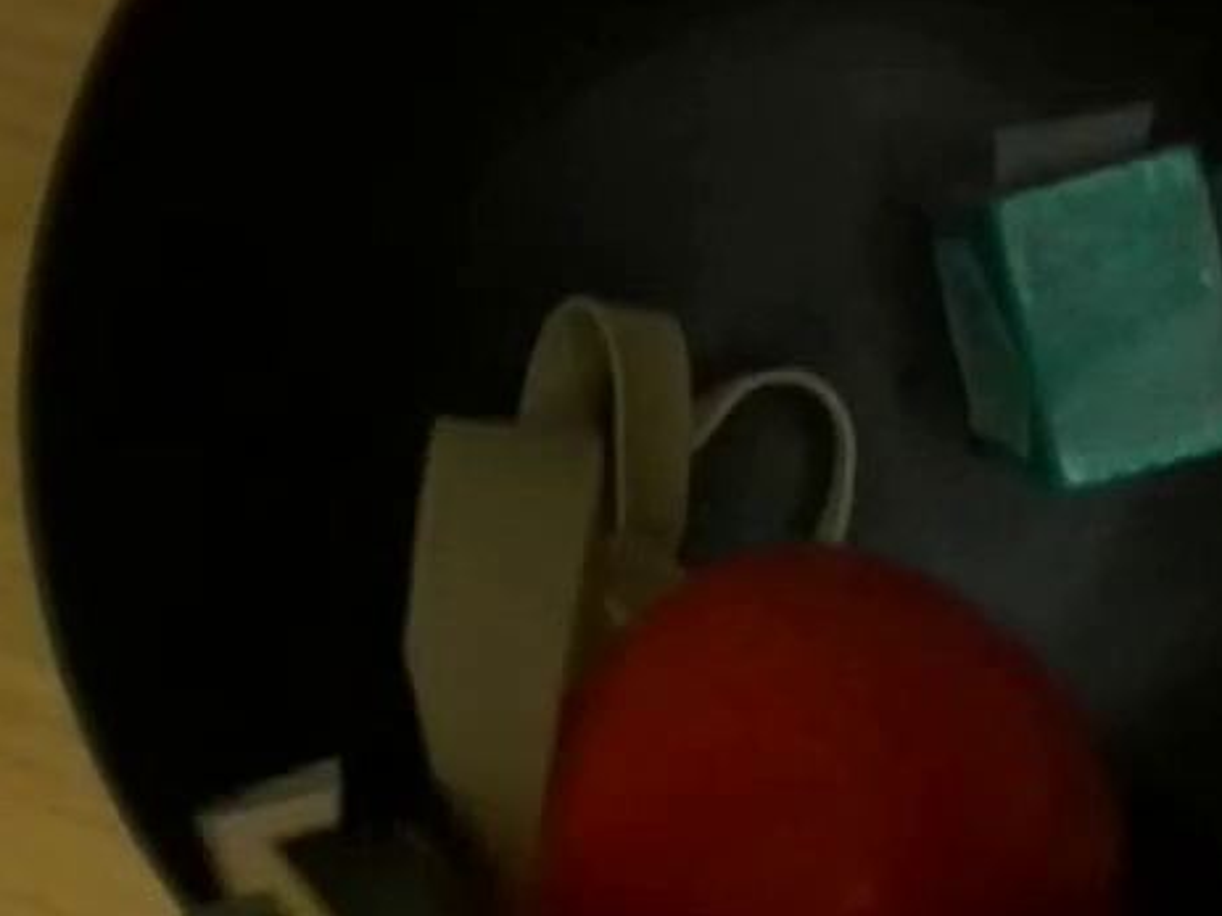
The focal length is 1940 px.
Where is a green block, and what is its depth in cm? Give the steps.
Position in the image: (1093, 315)
Edge pixels: (1061, 180), (1132, 473)
Size in the image = sqrt((1132 - 1061)^2 + (473 - 180)^2) = 301 px
Physical size ≈ 3.3 cm
Depth = focal length * physical size / size in the image = 1940 * 3.3 / 301 = 21.3 cm
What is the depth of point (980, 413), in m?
0.234
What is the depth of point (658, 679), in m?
0.132
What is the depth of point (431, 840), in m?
0.142
